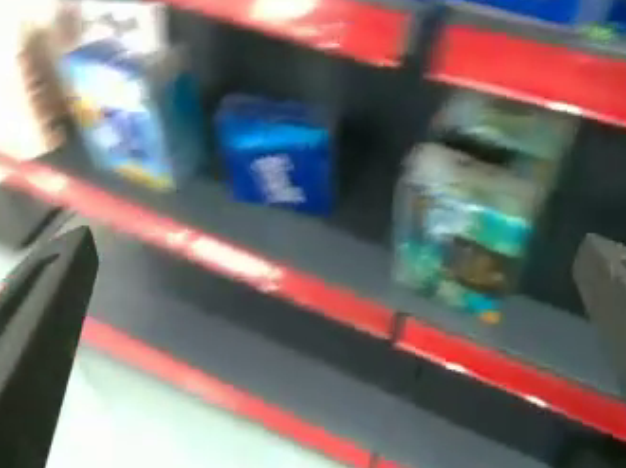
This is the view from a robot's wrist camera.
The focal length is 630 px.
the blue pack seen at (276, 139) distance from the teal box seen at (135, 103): 188 mm
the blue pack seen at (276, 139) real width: 156 mm
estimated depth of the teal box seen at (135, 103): 804 mm
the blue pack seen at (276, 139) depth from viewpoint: 784 mm
